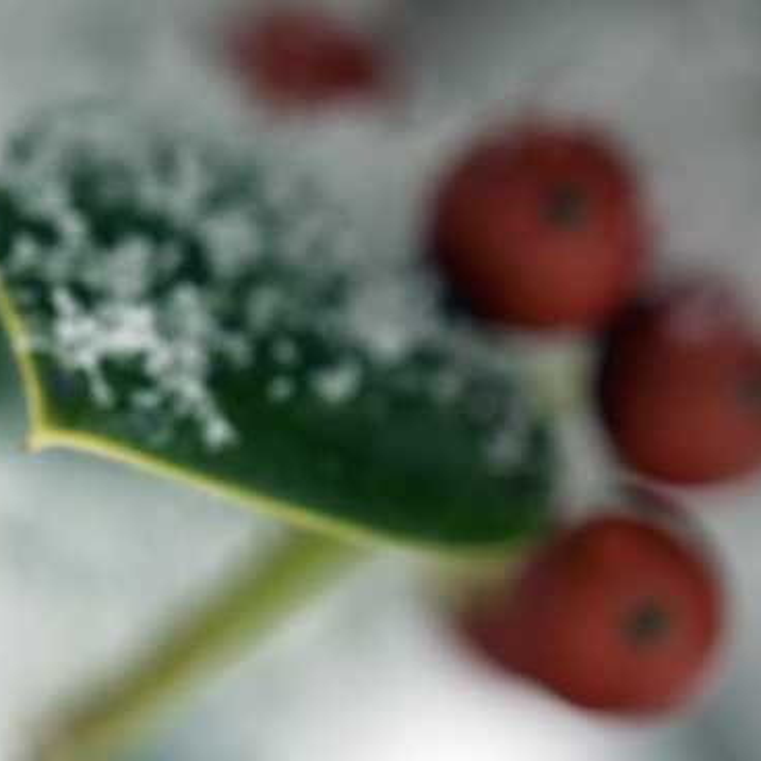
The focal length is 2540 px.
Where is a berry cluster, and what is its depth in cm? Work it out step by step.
Pixel: (648, 375)
Edge pixels: (325, 15), (710, 660)
Apparent span = sqrt((710 - 325)^2 + (660 - 15)^2) = 751 px
Actual span ≈ 2.9 cm
Distance = focal length * actual span / apparent span = 2540 * 2.9 / 751 = 9.8 cm
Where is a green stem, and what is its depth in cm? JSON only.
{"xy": [168, 677], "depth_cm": 10.3}
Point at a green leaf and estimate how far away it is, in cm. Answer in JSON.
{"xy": [245, 340], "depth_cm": 9.2}
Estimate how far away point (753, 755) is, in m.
0.135
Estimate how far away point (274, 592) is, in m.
0.101
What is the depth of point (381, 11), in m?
0.127
